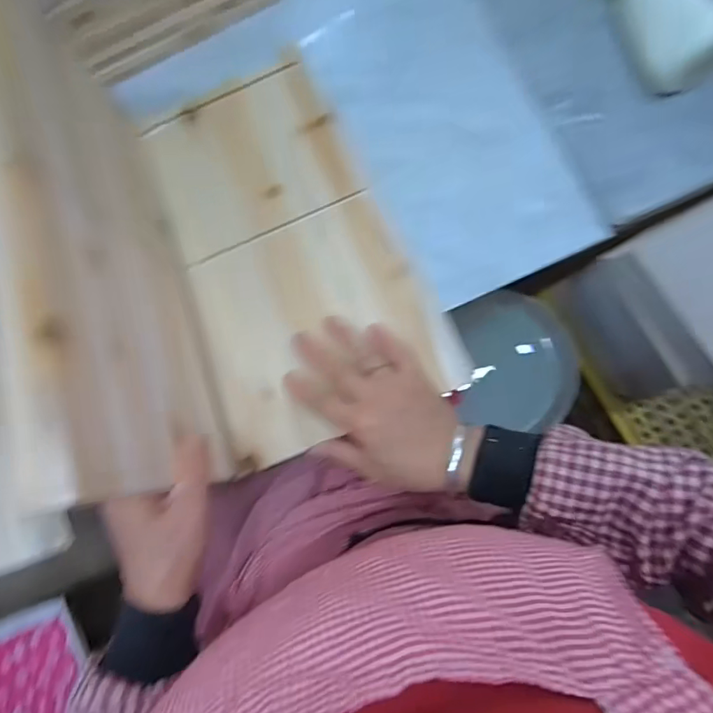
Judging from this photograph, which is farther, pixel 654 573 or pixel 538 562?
pixel 654 573

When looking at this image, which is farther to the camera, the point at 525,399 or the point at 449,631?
the point at 525,399

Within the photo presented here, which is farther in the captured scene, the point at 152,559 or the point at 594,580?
the point at 152,559

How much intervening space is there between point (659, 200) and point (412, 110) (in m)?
0.249

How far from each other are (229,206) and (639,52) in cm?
39.6

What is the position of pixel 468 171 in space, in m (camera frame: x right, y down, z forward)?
(0.108, -0.180, 0.488)

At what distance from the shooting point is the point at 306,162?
0.470 meters

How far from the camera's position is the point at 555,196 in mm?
462

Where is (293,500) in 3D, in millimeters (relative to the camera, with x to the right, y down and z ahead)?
(-68, 155, 513)

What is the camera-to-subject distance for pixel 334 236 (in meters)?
0.458

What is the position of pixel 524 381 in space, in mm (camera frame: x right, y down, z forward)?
(267, 41, 784)

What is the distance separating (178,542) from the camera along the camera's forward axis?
311mm

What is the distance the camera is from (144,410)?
1.064ft

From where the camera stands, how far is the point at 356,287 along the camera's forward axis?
0.453 m

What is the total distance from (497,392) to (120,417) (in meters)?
0.623

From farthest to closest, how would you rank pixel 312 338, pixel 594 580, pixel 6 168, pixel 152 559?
pixel 312 338, pixel 152 559, pixel 6 168, pixel 594 580

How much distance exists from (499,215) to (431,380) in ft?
0.592

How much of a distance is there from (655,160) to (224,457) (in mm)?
481

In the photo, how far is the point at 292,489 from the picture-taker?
1.709 ft

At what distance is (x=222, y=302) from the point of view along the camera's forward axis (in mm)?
449

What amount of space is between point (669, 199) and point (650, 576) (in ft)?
1.108

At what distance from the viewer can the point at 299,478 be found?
0.524 m

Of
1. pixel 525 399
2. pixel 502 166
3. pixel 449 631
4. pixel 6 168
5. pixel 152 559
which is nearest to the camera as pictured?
pixel 449 631
